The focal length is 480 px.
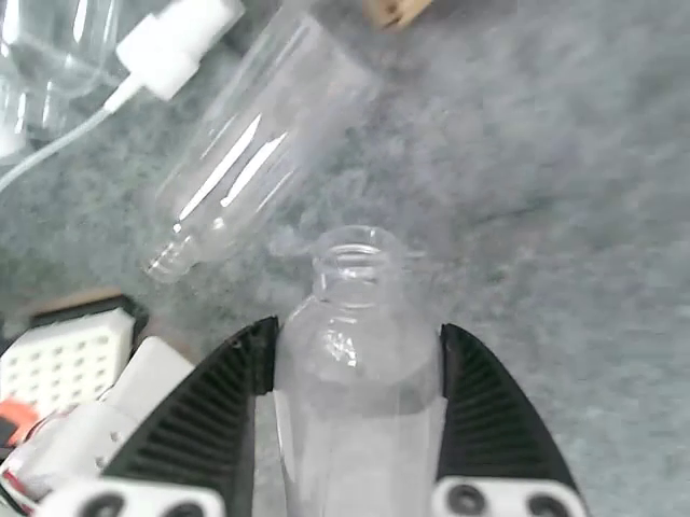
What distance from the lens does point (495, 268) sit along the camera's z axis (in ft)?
0.745

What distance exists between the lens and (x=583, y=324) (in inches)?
9.48

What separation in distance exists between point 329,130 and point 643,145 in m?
0.132

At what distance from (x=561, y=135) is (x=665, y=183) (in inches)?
2.11

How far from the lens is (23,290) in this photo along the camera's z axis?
0.229 m

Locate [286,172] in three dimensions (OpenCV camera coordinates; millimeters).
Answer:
(-30, -37, 209)

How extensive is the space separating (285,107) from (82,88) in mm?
80

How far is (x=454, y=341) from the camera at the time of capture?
124 millimetres

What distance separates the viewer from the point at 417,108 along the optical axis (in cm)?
19.9

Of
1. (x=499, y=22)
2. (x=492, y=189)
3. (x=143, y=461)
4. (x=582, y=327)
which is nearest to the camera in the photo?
(x=143, y=461)

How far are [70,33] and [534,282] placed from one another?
0.727ft

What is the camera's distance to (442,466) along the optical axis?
0.087 metres

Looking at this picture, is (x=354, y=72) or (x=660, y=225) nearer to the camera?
(x=354, y=72)

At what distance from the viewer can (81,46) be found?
0.616 feet

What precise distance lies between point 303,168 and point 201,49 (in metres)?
0.060

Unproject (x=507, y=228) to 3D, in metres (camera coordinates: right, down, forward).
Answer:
(0.069, -0.014, 0.220)

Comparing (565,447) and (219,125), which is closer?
(219,125)

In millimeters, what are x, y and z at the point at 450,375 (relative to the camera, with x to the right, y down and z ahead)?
(22, 27, 114)

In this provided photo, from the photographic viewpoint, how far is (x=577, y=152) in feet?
0.678

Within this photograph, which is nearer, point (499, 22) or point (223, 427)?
point (223, 427)

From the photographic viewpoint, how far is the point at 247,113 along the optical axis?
0.654ft

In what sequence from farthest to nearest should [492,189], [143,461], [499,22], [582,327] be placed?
[582,327] > [492,189] > [499,22] > [143,461]
